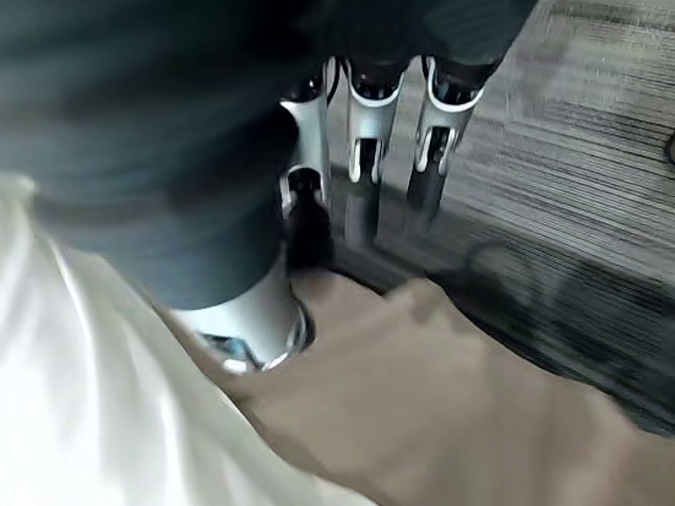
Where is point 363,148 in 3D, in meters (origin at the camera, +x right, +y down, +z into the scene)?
(0.010, -0.040, 0.146)

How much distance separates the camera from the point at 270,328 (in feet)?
0.360

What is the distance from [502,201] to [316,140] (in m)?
0.591

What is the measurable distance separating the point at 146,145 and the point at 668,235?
26.13 inches

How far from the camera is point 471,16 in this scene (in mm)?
68

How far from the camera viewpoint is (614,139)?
0.537 metres

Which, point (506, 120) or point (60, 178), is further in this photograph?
point (506, 120)

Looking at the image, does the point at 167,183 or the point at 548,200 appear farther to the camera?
the point at 548,200

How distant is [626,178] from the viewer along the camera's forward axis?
20.91 inches

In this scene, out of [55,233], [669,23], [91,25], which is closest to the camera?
[91,25]

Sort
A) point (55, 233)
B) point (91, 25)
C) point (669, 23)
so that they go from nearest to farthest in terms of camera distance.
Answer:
1. point (91, 25)
2. point (55, 233)
3. point (669, 23)

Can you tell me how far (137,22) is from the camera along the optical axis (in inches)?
1.70

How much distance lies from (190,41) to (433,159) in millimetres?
115

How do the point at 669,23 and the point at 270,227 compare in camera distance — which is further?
the point at 669,23

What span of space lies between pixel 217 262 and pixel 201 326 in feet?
0.094

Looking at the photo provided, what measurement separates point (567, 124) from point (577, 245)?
184 mm

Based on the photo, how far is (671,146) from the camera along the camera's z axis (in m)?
0.489

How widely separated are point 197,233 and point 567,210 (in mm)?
642

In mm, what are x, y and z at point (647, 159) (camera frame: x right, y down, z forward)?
(428, -128, 516)

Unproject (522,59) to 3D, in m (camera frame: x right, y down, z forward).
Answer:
(0.291, -0.304, 0.599)

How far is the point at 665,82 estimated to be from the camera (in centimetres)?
49.8

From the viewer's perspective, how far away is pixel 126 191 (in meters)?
0.062

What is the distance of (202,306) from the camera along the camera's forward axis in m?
0.092
